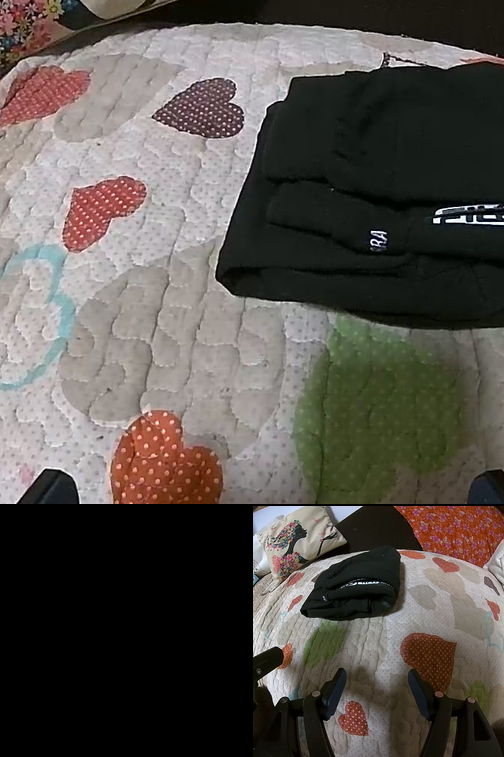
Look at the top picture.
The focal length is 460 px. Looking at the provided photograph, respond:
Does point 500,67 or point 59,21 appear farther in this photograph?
point 59,21

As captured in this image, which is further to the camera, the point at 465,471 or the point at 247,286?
the point at 247,286

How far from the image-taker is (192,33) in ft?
1.47

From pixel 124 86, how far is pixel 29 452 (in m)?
0.31

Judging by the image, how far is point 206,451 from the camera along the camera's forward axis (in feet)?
0.62

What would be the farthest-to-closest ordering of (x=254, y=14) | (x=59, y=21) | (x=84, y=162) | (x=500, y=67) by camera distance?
1. (x=254, y=14)
2. (x=59, y=21)
3. (x=84, y=162)
4. (x=500, y=67)

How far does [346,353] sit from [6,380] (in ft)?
0.58

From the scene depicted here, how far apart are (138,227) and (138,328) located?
0.233 ft

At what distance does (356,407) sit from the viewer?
0.20 m

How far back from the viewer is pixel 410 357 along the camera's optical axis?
0.21 m

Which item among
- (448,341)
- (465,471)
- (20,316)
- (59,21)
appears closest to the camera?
(465,471)

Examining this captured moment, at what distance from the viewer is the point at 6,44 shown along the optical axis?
1.233 feet

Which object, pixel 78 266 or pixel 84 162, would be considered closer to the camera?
pixel 78 266

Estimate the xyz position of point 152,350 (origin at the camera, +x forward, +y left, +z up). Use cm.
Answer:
(22.3, 5.0, -4.8)

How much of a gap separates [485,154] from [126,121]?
0.848 feet

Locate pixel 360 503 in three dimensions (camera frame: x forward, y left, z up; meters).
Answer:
(0.166, -0.044, -0.102)

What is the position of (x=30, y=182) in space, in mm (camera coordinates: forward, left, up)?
(312, 162, 57)

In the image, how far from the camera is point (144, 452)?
0.623ft

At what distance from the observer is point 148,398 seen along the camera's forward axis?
0.677 ft

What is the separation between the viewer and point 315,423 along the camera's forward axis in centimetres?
19.2

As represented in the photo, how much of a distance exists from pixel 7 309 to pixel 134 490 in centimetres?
13.6

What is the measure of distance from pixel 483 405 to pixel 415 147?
0.14 metres

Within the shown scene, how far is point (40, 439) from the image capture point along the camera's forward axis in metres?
0.19
